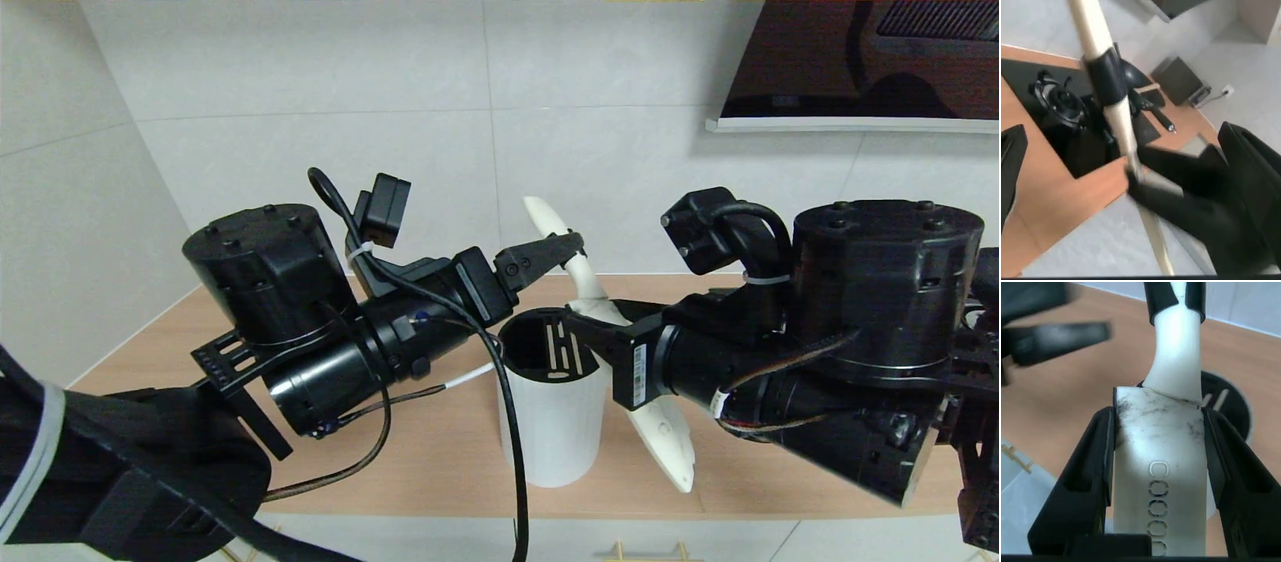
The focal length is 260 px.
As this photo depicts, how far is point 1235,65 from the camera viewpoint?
1.900 m

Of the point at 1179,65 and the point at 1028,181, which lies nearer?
the point at 1028,181

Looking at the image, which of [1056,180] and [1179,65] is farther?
[1179,65]

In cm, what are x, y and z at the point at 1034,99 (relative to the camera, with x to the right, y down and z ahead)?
(-29.2, -11.1, 67.6)

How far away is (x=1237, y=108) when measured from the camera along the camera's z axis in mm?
1973

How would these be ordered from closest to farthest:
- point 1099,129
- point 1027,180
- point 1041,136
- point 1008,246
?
point 1008,246 < point 1027,180 < point 1041,136 < point 1099,129

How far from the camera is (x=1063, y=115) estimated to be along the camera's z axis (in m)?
0.719

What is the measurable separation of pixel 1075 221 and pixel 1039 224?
87 mm

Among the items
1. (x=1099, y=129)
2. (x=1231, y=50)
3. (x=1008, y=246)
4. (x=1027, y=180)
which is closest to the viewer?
(x=1008, y=246)

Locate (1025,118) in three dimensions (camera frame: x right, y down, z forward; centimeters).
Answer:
(-28.4, -5.2, 60.5)

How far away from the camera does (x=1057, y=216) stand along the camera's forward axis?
51.7cm

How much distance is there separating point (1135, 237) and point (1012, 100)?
4.960 ft

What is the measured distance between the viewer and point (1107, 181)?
71.2cm

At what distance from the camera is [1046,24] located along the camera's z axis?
30.57 inches

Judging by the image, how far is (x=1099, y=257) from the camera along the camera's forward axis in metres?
1.587

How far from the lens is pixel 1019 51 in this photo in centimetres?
77.8

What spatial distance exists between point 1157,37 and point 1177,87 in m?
0.423

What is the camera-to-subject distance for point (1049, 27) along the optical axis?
791 millimetres

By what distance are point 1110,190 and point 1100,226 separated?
1.099 meters

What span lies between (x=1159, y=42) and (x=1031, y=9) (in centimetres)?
81.7

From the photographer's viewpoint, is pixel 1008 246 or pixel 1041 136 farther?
pixel 1041 136

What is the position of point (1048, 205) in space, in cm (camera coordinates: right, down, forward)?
(-19.3, 13.6, 51.8)

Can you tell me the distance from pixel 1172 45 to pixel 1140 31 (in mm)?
448
